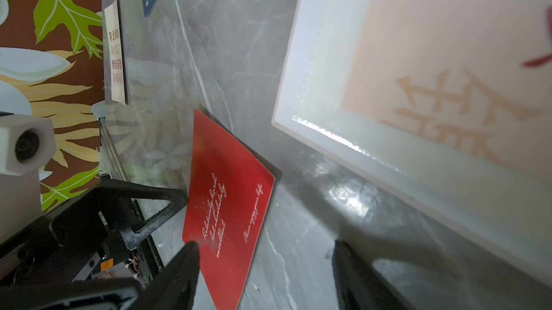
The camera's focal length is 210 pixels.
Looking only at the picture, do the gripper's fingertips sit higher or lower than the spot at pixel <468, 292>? higher
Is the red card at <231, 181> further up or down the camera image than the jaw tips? up
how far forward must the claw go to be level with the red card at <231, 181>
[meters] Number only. 0.057
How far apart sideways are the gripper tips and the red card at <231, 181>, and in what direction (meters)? 0.025 to the left
